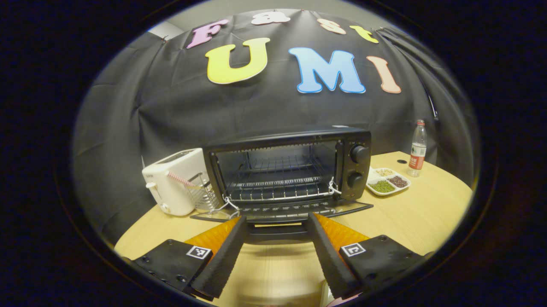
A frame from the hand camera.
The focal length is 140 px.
<question>What is the distance between the surface at column 301, row 221 and the surface at column 227, row 230, measured point to point?</question>
<answer>Around 83 millimeters</answer>
<question>What is the distance between the surface at column 164, row 166 and the surface at column 369, row 226, measured point to point?</question>
<answer>Around 497 millimeters</answer>
<question>What is the distance between the surface at column 200, row 192 and the surface at column 182, row 118, measured point to point?</question>
<answer>Around 470 millimeters</answer>
